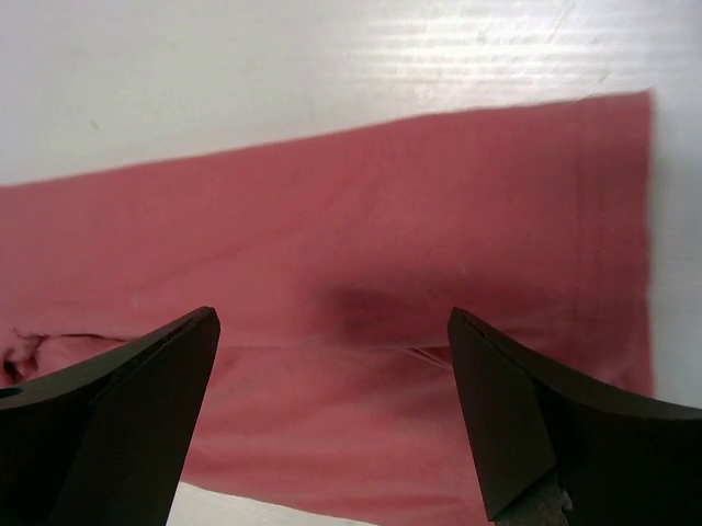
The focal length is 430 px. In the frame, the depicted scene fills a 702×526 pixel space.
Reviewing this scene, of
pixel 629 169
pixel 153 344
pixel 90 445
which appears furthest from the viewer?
pixel 629 169

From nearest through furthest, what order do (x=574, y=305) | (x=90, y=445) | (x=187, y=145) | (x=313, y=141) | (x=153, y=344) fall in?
(x=90, y=445) < (x=153, y=344) < (x=574, y=305) < (x=313, y=141) < (x=187, y=145)

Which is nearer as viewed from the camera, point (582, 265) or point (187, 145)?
point (582, 265)

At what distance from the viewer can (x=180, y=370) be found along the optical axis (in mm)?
115

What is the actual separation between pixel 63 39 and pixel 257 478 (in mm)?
304

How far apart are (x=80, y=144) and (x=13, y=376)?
233 mm

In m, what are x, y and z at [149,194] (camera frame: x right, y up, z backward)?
(-0.122, 0.046, -0.259)

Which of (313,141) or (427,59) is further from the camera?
(313,141)

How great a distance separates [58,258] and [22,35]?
14.7 cm

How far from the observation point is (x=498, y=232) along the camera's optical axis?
182 mm

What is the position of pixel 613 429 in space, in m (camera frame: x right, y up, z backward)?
(0.035, -0.021, -0.057)

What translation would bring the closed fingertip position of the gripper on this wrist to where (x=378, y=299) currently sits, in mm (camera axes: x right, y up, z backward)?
(20, 2, -66)

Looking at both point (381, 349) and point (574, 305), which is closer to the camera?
point (574, 305)

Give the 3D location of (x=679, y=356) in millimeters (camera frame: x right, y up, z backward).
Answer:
(129, -34, -167)

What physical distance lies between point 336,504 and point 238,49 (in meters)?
0.269

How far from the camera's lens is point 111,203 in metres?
0.275

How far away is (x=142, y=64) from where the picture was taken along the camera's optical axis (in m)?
0.233

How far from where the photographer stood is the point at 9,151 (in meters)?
0.304

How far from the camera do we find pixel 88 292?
0.315 meters

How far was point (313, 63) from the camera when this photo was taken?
0.194 m

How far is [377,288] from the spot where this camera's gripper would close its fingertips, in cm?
6.8

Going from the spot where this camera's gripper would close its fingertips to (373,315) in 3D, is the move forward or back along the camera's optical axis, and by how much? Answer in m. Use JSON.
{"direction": "forward", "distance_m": 0.070}

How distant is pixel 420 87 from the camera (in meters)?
0.178

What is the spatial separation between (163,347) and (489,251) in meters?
0.136

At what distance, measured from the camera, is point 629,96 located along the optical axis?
0.150 metres

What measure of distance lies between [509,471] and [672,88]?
0.139 meters

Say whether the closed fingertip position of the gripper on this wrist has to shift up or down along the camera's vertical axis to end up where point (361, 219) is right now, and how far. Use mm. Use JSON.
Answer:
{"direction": "up", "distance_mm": 41}
